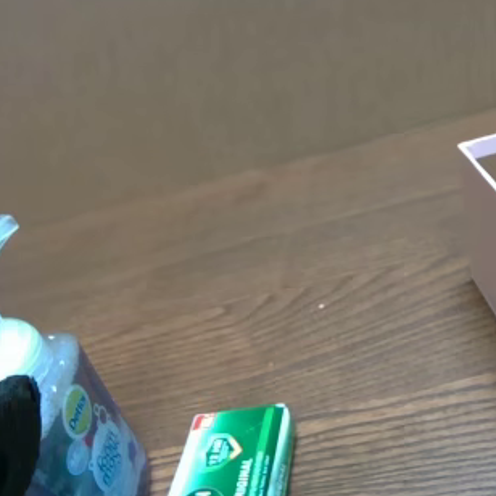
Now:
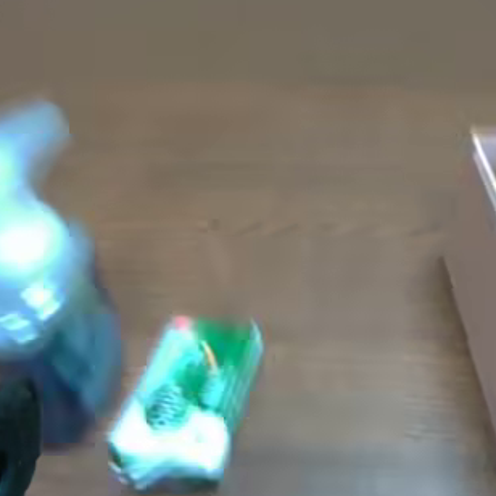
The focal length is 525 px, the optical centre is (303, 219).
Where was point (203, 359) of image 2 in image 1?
[229, 455]
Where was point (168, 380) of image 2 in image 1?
[193, 488]
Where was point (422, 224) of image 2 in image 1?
[442, 253]
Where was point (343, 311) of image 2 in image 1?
[378, 365]
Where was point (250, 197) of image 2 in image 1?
[259, 274]
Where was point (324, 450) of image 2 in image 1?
out of view
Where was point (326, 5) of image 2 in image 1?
[293, 74]
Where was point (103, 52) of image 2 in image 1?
[98, 177]
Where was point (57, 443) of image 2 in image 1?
out of view
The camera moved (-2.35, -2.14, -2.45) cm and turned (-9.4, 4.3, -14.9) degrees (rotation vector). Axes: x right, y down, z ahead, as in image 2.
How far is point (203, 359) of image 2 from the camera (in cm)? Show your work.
Same point in image 1: (229, 455)
Lens distortion: small
With the camera's turn undone = (229, 455) rotated by (9.4, -4.3, 14.9) degrees = (148, 331)
Shift in x = 148 - 203 = -55 px
Pixels from centre = 148 - 303 = -155 px
Depth = (focal length × move right - pixels from centre × move ahead) / shift = (525 × (-2.35) - (-155) × (-2.45)) / (-55) = (-1233.75 - 379.75) / (-55) = -1613.5 / (-55) = 29.3 cm
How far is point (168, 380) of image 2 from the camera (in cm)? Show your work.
Same point in image 1: (193, 488)
Lens distortion: small
With the camera's turn undone = (193, 488) rotated by (9.4, -4.3, 14.9) degrees = (107, 353)
Shift in x = 107 - 168 = -61 px
Pixels from centre = 107 - 303 = -196 px
Depth = (focal length × move right - pixels from centre × move ahead) / shift = (525 × (-2.35) - (-196) × (-2.45)) / (-61) = (-1233.75 - 480.2) / (-61) = -1713.95 / (-61) = 28.1 cm
